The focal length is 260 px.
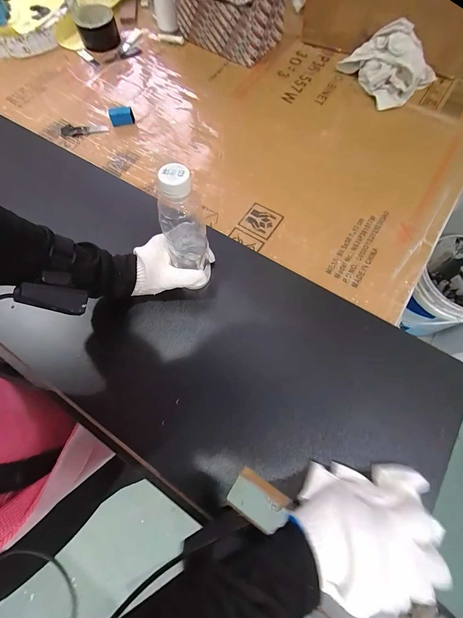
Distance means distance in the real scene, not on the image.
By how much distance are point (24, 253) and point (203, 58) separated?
0.649 m

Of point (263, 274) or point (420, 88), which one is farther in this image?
point (420, 88)

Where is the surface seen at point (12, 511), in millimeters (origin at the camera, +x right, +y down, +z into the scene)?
(-252, 232, 299)

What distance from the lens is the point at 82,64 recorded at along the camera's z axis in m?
0.629

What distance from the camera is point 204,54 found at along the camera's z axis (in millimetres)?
610

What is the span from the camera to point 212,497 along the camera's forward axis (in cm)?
31.7

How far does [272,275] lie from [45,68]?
74.4 cm

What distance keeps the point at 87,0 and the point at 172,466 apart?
1053mm

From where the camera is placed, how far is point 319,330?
0.401 meters

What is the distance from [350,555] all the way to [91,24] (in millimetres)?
1038

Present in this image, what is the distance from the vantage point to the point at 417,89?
0.529 metres

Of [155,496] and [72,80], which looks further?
[155,496]

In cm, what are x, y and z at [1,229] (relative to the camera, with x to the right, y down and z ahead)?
(-24.3, -8.4, 27.6)

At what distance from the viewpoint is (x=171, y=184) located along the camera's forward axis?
0.252m

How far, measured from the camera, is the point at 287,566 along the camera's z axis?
23.1 centimetres

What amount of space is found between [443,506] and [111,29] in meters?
1.760

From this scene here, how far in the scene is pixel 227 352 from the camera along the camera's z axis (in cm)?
41.2

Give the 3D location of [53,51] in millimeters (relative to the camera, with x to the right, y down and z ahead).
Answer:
(-420, -608, 615)

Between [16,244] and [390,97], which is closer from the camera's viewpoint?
[16,244]

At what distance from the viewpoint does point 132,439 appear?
0.341m

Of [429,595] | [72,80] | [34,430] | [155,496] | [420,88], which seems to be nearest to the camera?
[429,595]

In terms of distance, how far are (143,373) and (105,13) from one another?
0.808 m

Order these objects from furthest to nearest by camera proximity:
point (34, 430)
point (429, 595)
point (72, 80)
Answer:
point (72, 80) → point (34, 430) → point (429, 595)
